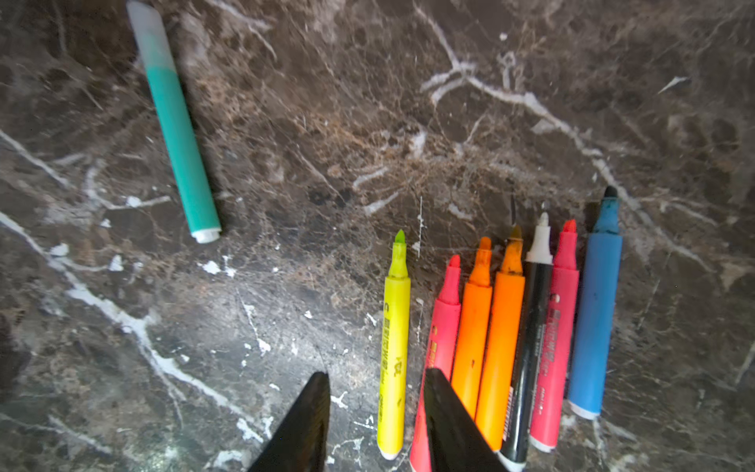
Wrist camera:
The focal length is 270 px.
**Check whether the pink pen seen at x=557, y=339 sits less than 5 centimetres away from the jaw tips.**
no

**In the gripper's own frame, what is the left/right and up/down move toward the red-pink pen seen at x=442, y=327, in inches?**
In the gripper's frame, pointing the fingers straight at the red-pink pen seen at x=442, y=327 calls for a shift of 1.5 inches right and 1.0 inches down.

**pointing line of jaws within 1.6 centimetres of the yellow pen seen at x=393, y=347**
no

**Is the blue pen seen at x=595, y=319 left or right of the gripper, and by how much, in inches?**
4.8 inches right to line up with the blue pen seen at x=595, y=319.

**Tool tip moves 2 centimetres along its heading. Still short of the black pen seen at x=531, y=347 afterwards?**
yes

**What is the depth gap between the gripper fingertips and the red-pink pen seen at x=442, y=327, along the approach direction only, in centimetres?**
5.1 centimetres.

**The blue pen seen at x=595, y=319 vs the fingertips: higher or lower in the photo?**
In the photo, the blue pen seen at x=595, y=319 appears higher than the fingertips.

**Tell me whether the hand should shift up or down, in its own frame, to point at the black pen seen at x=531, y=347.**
In the gripper frame, the vertical direction toward the black pen seen at x=531, y=347 is down.

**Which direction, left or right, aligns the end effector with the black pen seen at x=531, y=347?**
That's right.

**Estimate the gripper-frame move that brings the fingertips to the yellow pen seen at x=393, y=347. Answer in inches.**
The hand-frame displacement from the fingertips to the yellow pen seen at x=393, y=347 is 0.4 inches right, 1.3 inches down and 1.8 inches forward.

